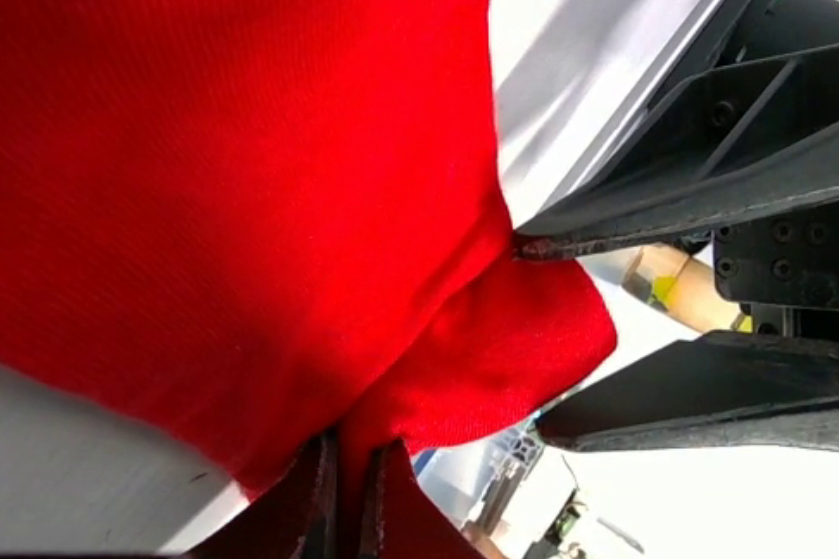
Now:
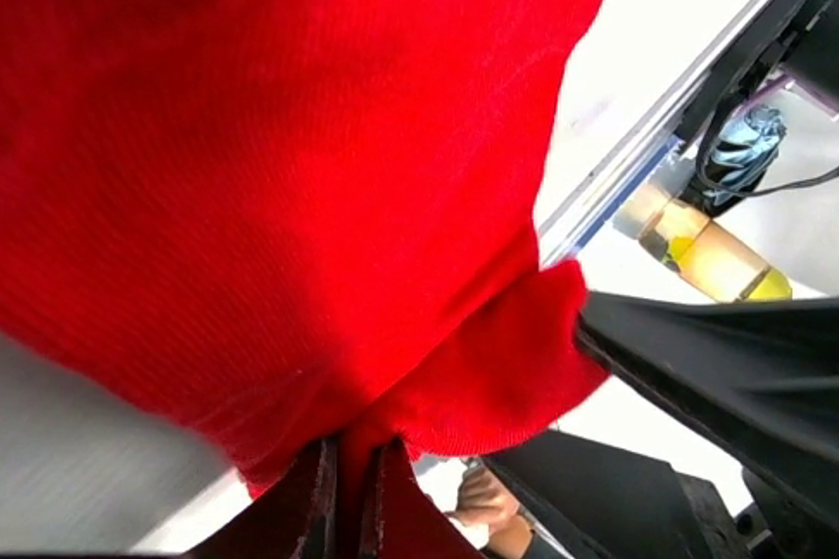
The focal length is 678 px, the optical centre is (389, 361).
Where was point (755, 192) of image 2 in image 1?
hidden
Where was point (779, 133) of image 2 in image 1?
hidden
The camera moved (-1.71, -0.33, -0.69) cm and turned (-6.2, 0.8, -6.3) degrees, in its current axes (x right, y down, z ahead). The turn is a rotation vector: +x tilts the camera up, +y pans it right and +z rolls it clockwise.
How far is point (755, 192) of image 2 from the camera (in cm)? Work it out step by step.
In image 1: hidden, so can't triangulate
Estimated depth ≈ 85.6 cm
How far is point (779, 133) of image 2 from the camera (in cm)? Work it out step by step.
In image 1: hidden, so can't triangulate
Estimated depth ≈ 78.3 cm
